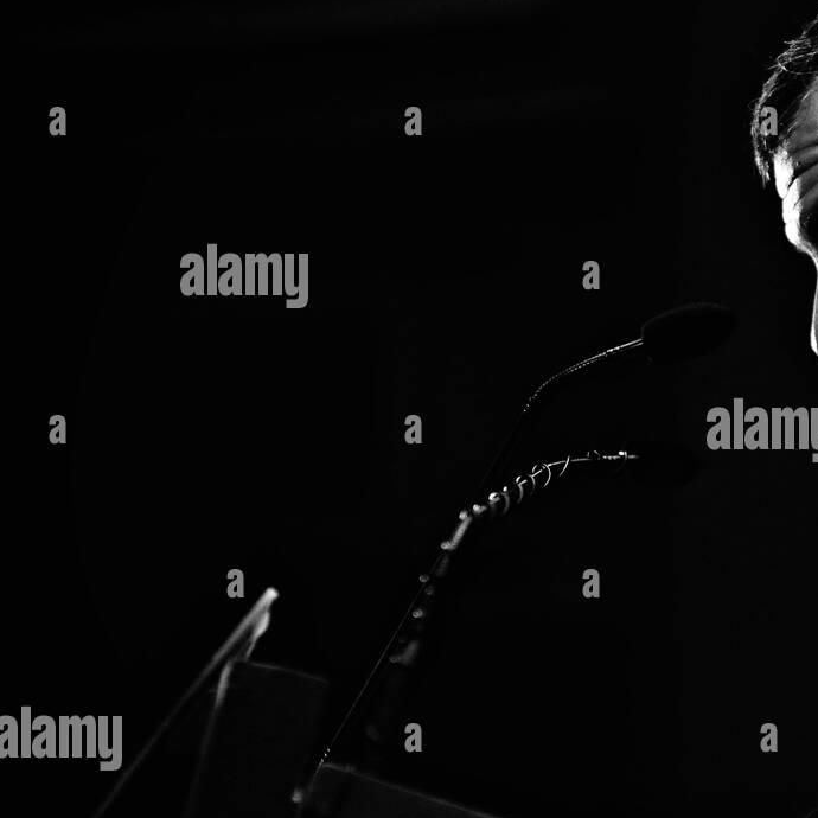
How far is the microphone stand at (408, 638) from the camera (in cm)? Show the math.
Edges: (593, 451), (322, 765)
True size ≈ 18.6 cm
Size in pixels = sqrt((593 - 322)^2 + (765 - 451)^2) = 415 px
Focal length ≈ 6310 px
Distance = focal length * true size / size in pixels = 6310 * 18.6 / 415 = 282.8 cm
